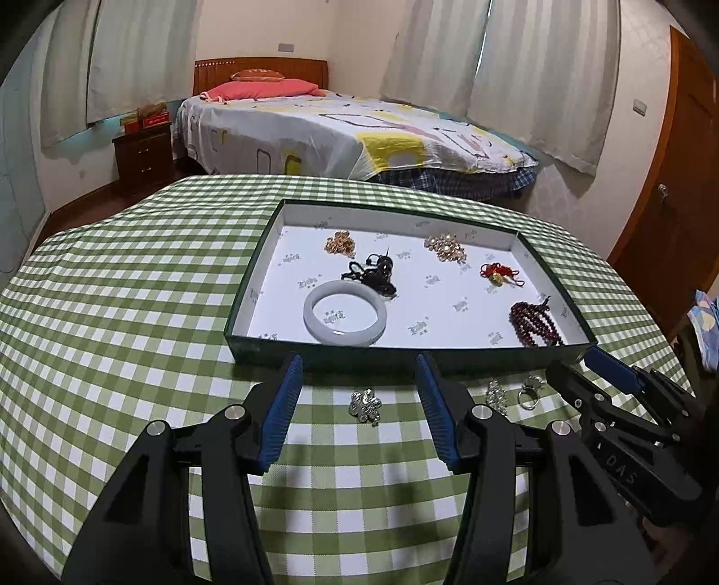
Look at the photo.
From the camera, the bed seen at (342, 131) is more distant than the silver clover-shaped brooch seen at (365, 405) by 377 millimetres.
From the camera, the surface at (452, 120) is more distant than the surface at (427, 394) by 1471 millimetres.
From the camera, the surface at (594, 341) is more distant than the surface at (370, 351) by 31 millimetres.
